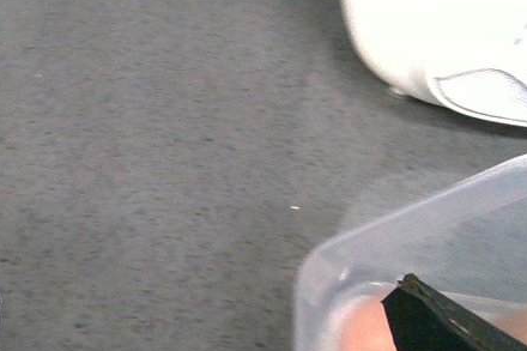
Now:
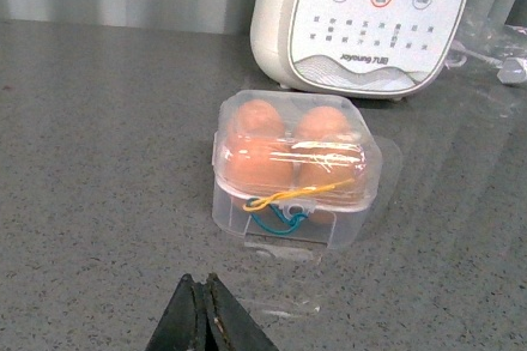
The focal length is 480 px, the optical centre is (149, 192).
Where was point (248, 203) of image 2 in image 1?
out of view
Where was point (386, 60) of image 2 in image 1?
out of view
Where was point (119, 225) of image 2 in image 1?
out of view
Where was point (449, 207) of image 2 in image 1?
out of view
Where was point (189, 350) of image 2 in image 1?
on the gripper
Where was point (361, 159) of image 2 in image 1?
out of view
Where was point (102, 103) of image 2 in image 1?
[105, 152]
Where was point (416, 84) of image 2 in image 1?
out of view
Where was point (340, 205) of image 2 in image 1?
out of view
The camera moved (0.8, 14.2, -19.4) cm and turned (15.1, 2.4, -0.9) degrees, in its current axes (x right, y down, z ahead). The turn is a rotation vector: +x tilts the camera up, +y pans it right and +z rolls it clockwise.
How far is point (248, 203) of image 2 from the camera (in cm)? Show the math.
Same point in image 1: out of view, so can't triangulate
Estimated depth ~ 29.1 cm
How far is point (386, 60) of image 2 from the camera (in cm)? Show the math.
Same point in image 1: out of view, so can't triangulate
Estimated depth ~ 46.7 cm
